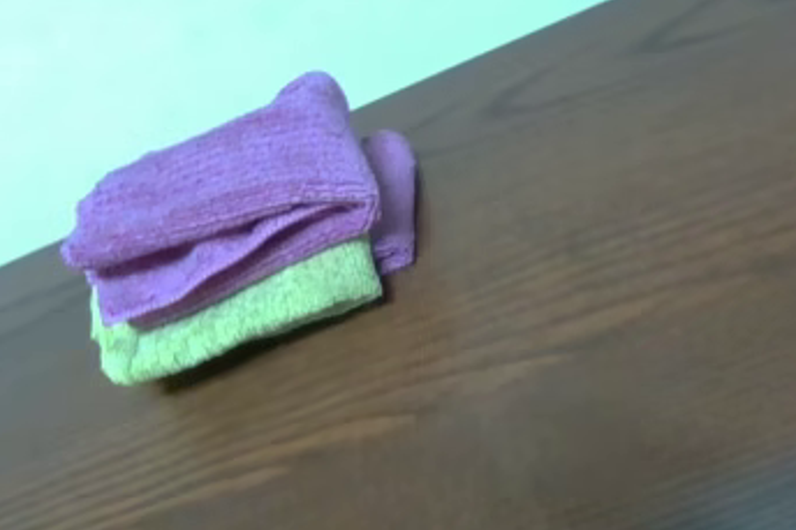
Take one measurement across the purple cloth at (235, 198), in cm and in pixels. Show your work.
True span ≈ 19.1 cm
Endpoints: (70, 237), (413, 157)
Span in the image = √((413 - 70)² + (237 - 157)²) = 352 px
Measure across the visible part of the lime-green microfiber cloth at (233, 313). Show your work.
True span ≈ 14.1 cm
Endpoints: (99, 342), (380, 283)
Span in the image = √((380 - 99)² + (342 - 283)²) = 287 px
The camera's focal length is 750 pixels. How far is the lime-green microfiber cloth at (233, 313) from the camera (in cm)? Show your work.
Depth = focal length × true span / span in the image = 750 × 14.1 / 287 = 36.8 cm
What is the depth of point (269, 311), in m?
0.38
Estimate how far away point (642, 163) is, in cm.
41.1
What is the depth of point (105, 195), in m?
0.38
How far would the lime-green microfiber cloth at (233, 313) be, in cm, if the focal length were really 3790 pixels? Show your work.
Depth = focal length × true span / span in the image = 3790 × 14.1 / 287 = 186.2 cm
